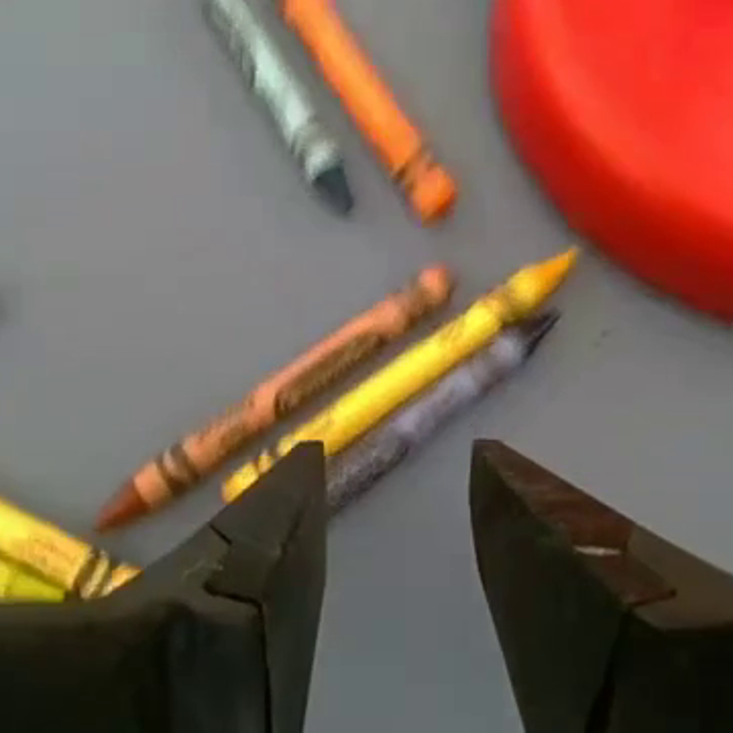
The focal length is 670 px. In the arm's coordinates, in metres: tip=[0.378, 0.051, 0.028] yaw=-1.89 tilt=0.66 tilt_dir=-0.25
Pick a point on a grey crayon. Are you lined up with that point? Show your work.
Grey crayon: pixel (426, 416)
Where the gripper would land if lowered vertically: (400, 495)
Offset right in the image ≈ 0.005 m
Offset up in the image ≈ 0.016 m
Image right, in the arm's axes = (cos(yaw), sin(yaw)) = (cos(-1.89), sin(-1.89)) = (-0.314, -0.949)
Image up, in the arm's axes = (-sin(yaw), cos(yaw)) = (0.949, -0.314)
Move = offset right × image right + offset up × image up = 0.005 × (-0.314, -0.949) + 0.016 × (0.949, -0.314) = (0.014, -0.010) m
Target = tip + move = (0.378, 0.051) + (0.014, -0.010) = (0.392, 0.041) m
Distance to move = √(0.014² + (-0.010)²) = 0.017 m
Lined up (within 0.02 m)? 0.017 < 0.02, so yes
